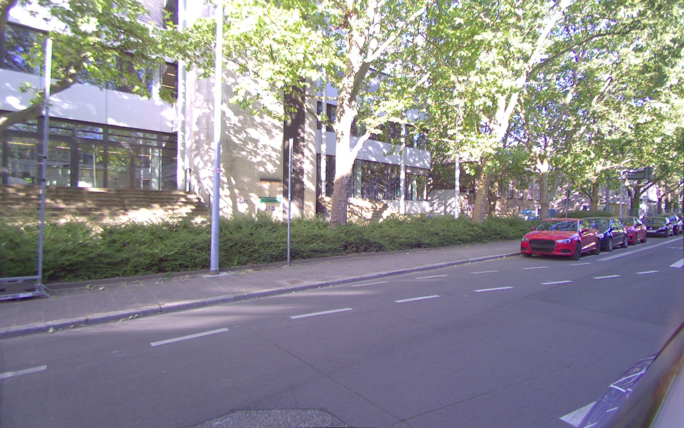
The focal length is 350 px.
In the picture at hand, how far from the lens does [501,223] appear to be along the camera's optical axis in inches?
688

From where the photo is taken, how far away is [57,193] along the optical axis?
1272 cm

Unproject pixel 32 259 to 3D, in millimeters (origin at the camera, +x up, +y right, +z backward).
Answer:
(-855, -5449, -6326)

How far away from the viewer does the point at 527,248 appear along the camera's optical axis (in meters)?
12.9

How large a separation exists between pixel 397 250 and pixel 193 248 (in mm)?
6770

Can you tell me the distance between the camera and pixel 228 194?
54.8 ft

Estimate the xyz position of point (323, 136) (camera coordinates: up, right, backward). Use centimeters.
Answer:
(428, -84, -2147)

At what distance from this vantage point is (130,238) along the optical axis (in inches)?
306

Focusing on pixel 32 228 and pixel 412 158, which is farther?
pixel 412 158

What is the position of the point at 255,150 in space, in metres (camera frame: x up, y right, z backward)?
(2.83, -4.04, -17.55)

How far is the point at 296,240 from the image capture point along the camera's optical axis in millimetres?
10001

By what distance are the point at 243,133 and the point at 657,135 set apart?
31568 mm

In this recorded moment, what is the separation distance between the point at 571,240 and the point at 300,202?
40.7 ft

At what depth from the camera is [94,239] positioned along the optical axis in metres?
7.25

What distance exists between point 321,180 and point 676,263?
51.7 feet

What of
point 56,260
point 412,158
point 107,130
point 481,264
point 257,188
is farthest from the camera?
point 412,158

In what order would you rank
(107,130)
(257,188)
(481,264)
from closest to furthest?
(481,264) < (257,188) < (107,130)

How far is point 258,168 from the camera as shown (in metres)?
17.7

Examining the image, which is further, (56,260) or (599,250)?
(599,250)

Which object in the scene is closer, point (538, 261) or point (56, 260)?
point (56, 260)

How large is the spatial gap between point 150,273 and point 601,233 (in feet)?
51.3

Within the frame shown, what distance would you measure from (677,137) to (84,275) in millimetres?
40237

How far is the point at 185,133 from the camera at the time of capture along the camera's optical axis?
1754 centimetres
